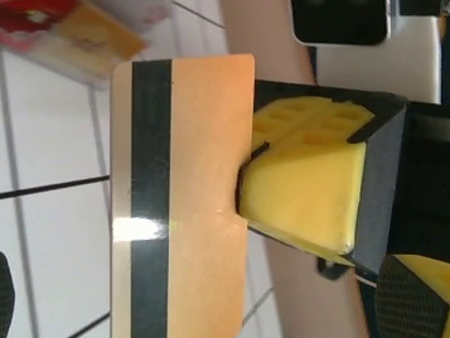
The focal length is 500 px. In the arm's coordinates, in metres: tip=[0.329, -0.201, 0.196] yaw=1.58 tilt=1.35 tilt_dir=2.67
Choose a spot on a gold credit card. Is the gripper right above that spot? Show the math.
Gold credit card: at (182, 207)
Where the gripper would land: left of the picture
Error right in the picture ≈ 0.018 m
Error up in the picture ≈ 0.023 m
Picture right, in the arm's axes = (cos(yaw), sin(yaw)) = (cos(1.58), sin(1.58)) = (-0.009, 1.000)
Picture up, in the arm's axes = (-sin(yaw), cos(yaw)) = (-1.000, -0.009)
Move = error right × picture right + error up × picture up = 0.018 × (-0.009, 1.000) + 0.023 × (-1.000, -0.009) = (-0.023, 0.018) m
New position = tip + move = (0.329, -0.201) + (-0.023, 0.018) = (0.306, -0.183) m
Distance to move = √((-0.023)² + 0.018²) = 0.029 m
Lined up (within 0.02 m)? 0.029 ≥ 0.02, so no
